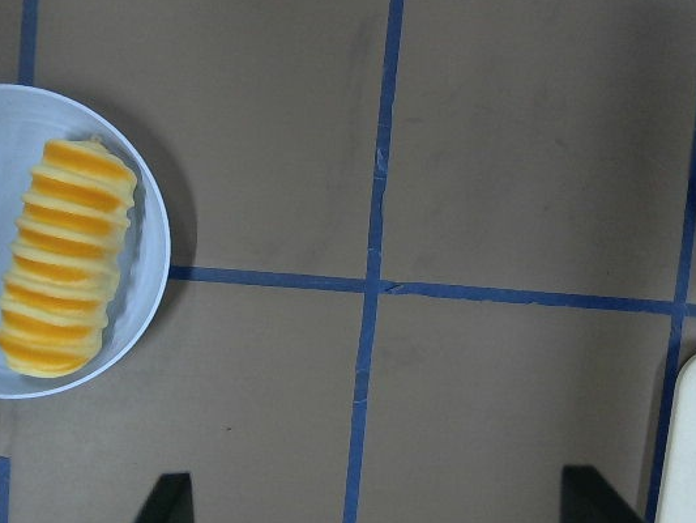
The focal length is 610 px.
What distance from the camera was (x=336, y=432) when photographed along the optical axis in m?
0.444

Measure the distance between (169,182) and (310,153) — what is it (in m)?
0.100

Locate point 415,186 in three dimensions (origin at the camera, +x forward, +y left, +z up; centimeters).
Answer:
(43.7, -4.9, 5.4)

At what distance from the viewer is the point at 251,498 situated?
0.440m

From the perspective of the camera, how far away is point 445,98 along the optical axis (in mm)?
435

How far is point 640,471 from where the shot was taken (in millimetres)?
479

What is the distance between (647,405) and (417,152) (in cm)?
26.5

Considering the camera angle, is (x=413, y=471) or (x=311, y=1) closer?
(x=311, y=1)

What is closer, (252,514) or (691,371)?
(252,514)

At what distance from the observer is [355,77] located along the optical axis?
16.75 inches

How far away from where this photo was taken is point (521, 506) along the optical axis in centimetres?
46.8

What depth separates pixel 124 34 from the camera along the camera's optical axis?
404 millimetres

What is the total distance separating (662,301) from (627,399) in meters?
0.079

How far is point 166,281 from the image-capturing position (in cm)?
39.4

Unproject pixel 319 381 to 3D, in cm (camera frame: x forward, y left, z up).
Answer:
(43.9, 2.1, -8.7)

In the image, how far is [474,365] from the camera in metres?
0.454

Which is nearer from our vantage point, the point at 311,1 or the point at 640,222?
the point at 311,1

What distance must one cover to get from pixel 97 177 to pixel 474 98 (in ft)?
0.860

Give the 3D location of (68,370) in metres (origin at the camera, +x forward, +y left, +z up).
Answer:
(0.380, 0.178, -0.069)

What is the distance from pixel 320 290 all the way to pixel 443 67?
181 mm

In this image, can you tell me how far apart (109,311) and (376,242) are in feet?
0.639

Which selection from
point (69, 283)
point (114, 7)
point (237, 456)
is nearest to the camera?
point (69, 283)

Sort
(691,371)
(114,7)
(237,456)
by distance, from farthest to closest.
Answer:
1. (691,371)
2. (237,456)
3. (114,7)
